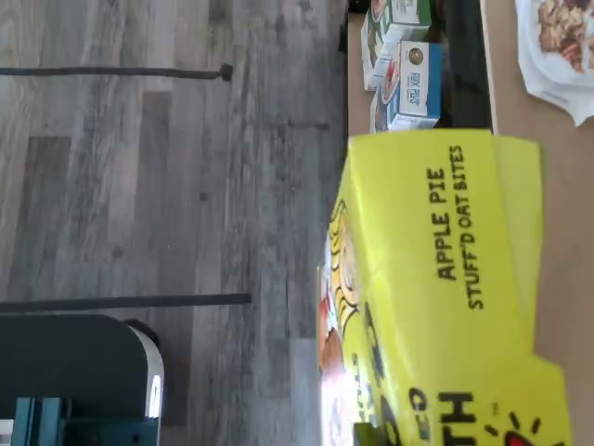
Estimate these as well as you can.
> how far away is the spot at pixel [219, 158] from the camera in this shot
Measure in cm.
Approx. 108.0 cm.
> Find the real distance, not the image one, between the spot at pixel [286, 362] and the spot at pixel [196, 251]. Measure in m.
Approx. 0.259 m.
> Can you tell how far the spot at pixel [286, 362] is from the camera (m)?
Approx. 0.969 m.
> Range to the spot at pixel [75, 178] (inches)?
Approx. 41.6 in.
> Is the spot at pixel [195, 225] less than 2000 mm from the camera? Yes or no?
Yes.
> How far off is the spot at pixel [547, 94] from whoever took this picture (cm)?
Approx. 31.2 cm.
